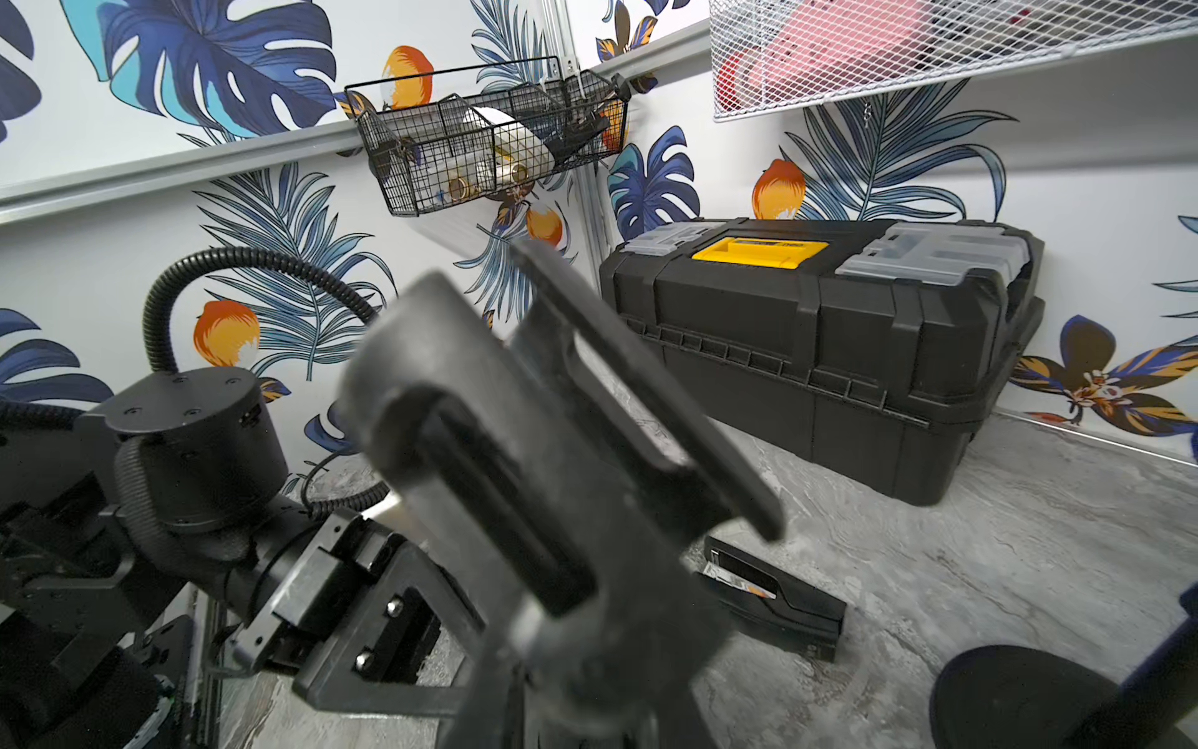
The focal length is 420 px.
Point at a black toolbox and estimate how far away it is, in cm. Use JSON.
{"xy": [855, 367], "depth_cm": 34.8}
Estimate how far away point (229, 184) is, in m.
0.525
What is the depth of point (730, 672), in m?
0.296
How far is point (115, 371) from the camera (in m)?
0.510
